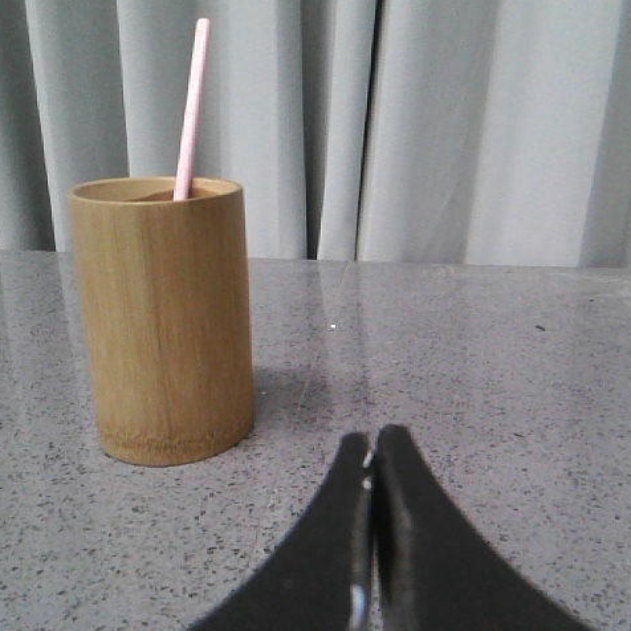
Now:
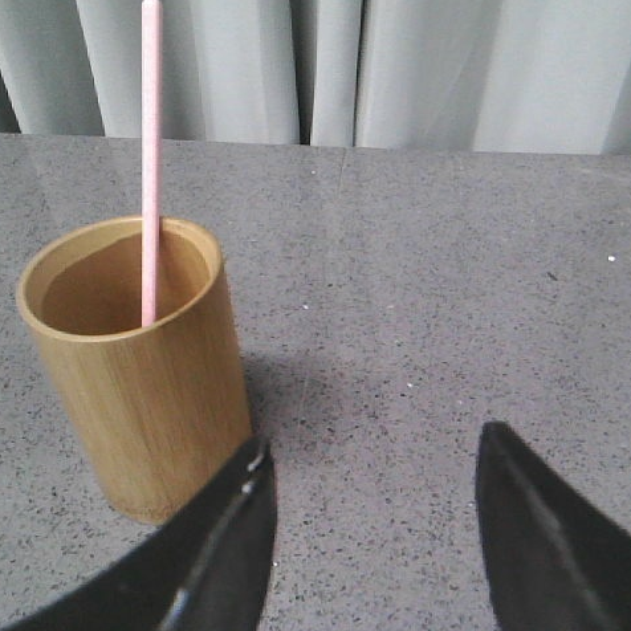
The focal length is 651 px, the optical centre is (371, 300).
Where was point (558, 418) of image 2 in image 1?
[554, 407]
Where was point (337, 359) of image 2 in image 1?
[337, 371]
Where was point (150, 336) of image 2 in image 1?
[179, 208]
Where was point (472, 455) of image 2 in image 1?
[469, 427]
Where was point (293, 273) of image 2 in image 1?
[297, 324]
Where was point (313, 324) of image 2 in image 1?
[315, 350]
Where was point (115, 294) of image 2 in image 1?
hidden
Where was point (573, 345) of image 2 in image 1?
[564, 365]
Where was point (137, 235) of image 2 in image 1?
[169, 192]
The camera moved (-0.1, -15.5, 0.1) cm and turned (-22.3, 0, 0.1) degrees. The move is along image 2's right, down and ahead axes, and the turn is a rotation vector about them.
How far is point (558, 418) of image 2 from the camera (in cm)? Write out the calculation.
Same point in image 1: (554, 407)
Lens distortion: small
With the camera's turn undone = (554, 407) rotated by (22.3, 0, -0.1) degrees = (556, 150)
Shift in y = 150 - 418 = -268 px
Pixels from centre = 150 - 300 = -150 px
Depth = (focal length * move down - pixels from centre * move ahead) / shift = (651 * (-15.5) - (-150) * 0.1) / (-268) = (-10090.5 - (-15)) / (-268) = -10075.5 / (-268) = 37.6 cm
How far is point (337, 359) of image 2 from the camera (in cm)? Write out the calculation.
Same point in image 1: (337, 371)
Lens distortion: small
With the camera's turn undone = (337, 371) rotated by (22.3, 0, -0.1) degrees = (336, 112)
Shift in y = 112 - 359 = -247 px
Pixels from centre = 112 - 300 = -188 px
Depth = (focal length * move down - pixels from centre * move ahead) / shift = (651 * (-15.5) - (-188) * 0.1) / (-247) = (-10090.5 - (-18.8)) / (-247) = -10071.7 / (-247) = 40.8 cm
